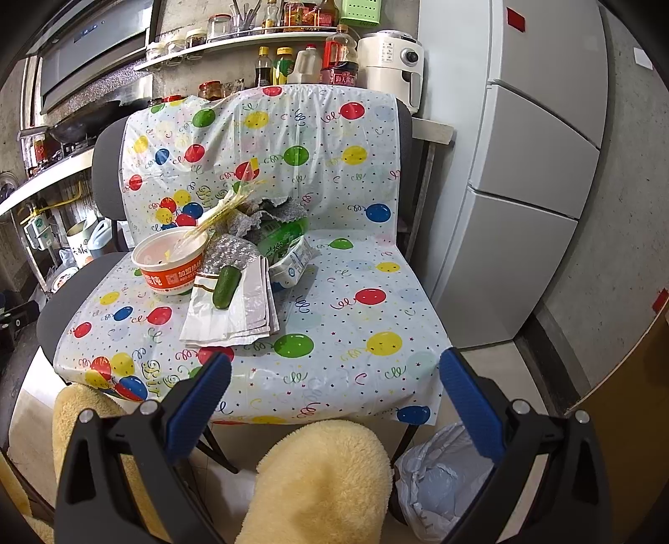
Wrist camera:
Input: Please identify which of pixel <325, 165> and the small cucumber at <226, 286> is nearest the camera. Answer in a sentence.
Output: The closer one is the small cucumber at <226, 286>.
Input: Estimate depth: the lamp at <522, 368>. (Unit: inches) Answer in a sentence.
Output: There isn't a lamp in this view.
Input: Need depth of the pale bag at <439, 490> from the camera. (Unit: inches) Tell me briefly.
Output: Around 13.7 inches.
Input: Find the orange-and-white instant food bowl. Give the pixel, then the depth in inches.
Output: <171, 272>, 13.3 inches
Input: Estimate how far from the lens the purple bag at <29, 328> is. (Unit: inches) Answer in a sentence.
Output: I don't see a purple bag.
